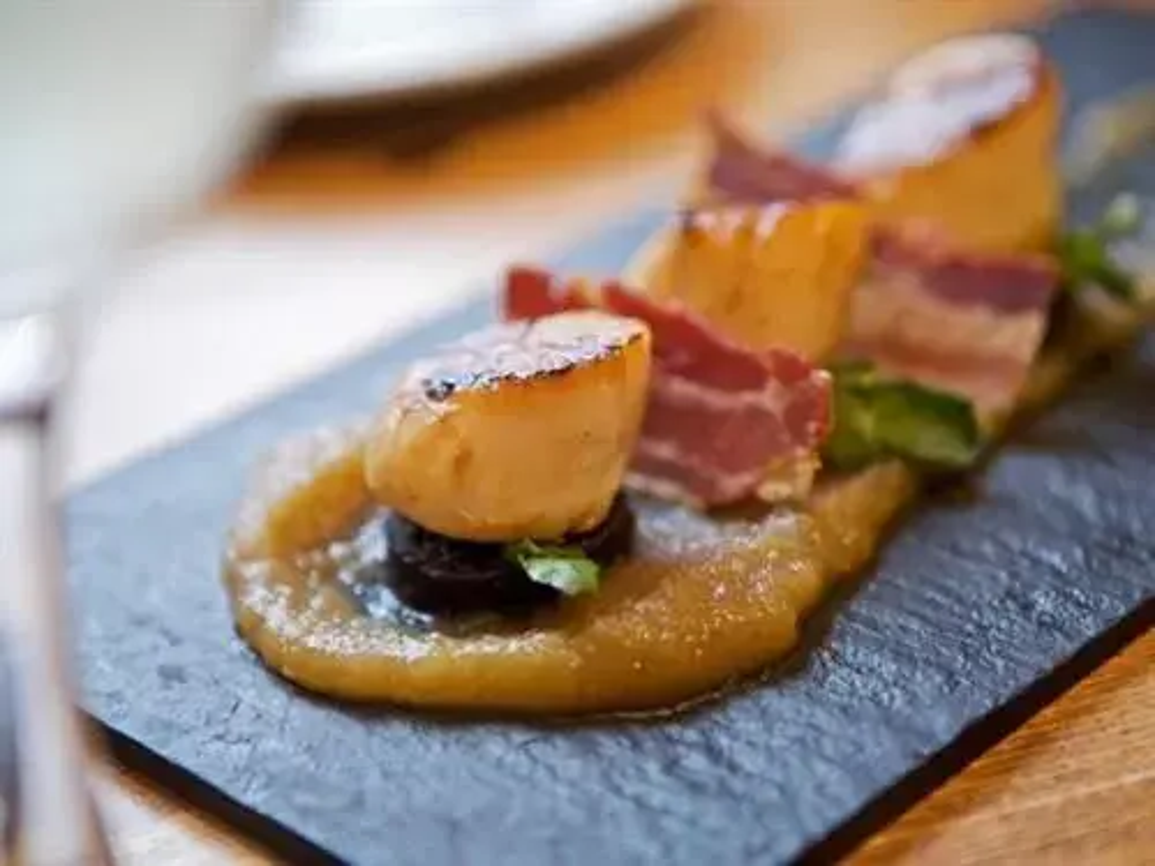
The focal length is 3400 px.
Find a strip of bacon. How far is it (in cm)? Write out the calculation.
Position in the image: (918, 289)
Endpoints: (714, 146), (1029, 368)
Size in pixels = sqrt((1029 - 714)^2 + (368 - 146)^2) = 385 px
Real size ≈ 6.3 cm
Depth = focal length * real size / size in pixels = 3400 * 6.3 / 385 = 55.6 cm
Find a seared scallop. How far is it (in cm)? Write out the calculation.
Position in the image: (513, 428)
Endpoints: (373, 495), (647, 366)
Size in pixels = sqrt((647 - 373)^2 + (495 - 366)^2) = 303 px
Real size ≈ 4.3 cm
Depth = focal length * real size / size in pixels = 3400 * 4.3 / 303 = 48.3 cm
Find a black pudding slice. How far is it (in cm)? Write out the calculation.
Position in the image: (483, 566)
Endpoints: (386, 578), (629, 548)
Size in pixels = sqrt((629 - 386)^2 + (578 - 548)^2) = 245 px
Real size ≈ 3.5 cm
Depth = focal length * real size / size in pixels = 3400 * 3.5 / 245 = 48.6 cm
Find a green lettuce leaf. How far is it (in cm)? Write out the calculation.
Position in the image: (899, 423)
Endpoints: (835, 412), (982, 439)
Size in pixels = sqrt((982 - 835)^2 + (439 - 412)^2) = 149 px
Real size ≈ 2.3 cm
Depth = focal length * real size / size in pixels = 3400 * 2.3 / 149 = 52.5 cm
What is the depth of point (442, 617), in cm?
48.0
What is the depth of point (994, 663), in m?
0.47
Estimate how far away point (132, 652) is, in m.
0.48
